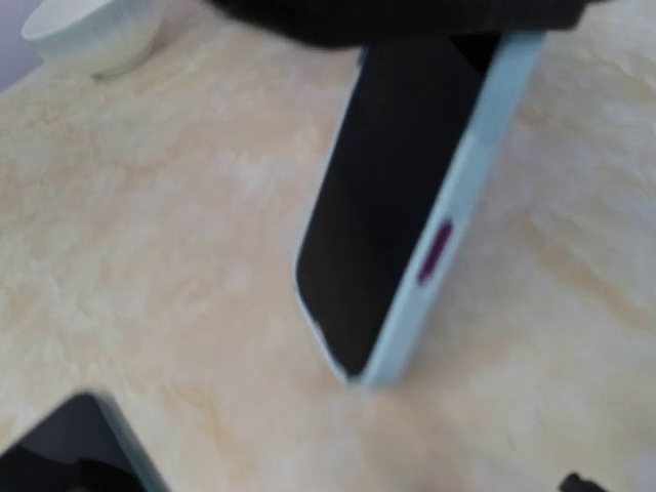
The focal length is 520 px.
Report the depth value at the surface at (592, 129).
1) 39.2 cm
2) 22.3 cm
2
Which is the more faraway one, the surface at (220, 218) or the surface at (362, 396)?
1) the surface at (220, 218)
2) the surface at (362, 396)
1
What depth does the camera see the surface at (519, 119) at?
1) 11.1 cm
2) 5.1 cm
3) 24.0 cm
3
